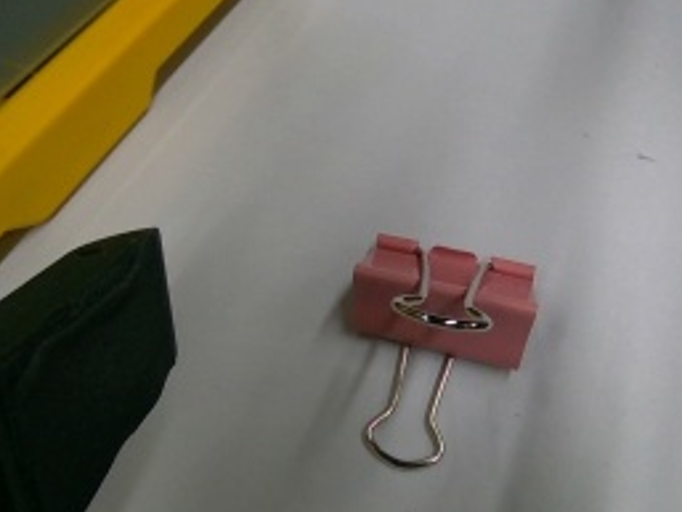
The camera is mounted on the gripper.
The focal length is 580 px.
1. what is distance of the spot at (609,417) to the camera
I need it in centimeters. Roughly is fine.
13 centimeters
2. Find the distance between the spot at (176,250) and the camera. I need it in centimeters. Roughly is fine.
16 centimeters
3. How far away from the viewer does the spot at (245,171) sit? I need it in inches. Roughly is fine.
7 inches
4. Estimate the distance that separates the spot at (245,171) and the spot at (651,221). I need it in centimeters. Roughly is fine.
12 centimeters
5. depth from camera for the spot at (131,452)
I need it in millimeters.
137 millimeters
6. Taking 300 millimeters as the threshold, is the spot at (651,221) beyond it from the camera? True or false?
false
